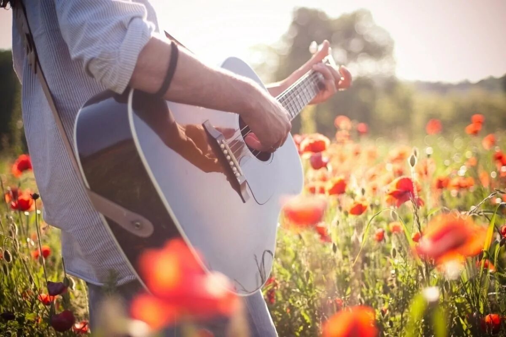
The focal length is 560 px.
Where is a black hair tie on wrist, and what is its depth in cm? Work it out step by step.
Pixel: (169, 70)
Edge pixels: (161, 96), (176, 44)
Apparent size = sqrt((176 - 161)^2 + (96 - 44)^2) = 54 px
True size ≈ 9.1 cm
Depth = focal length * true size / apparent size = 560 * 9.1 / 54 = 94.4 cm
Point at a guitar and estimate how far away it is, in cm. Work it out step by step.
Pixel: (189, 176)
Edge pixels: (74, 139), (280, 207)
Apparent size = sqrt((280 - 74)^2 + (207 - 139)^2) = 217 px
True size ≈ 40.0 cm
Depth = focal length * true size / apparent size = 560 * 40.0 / 217 = 103.2 cm
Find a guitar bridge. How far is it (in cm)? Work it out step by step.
Pixel: (228, 159)
Edge pixels: (208, 119), (248, 197)
Apparent size = sqrt((248 - 208)^2 + (197 - 119)^2) = 88 px
True size ≈ 18.1 cm
Depth = focal length * true size / apparent size = 560 * 18.1 / 88 = 115.2 cm
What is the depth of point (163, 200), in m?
0.951
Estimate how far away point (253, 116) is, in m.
1.089
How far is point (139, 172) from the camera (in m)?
0.948
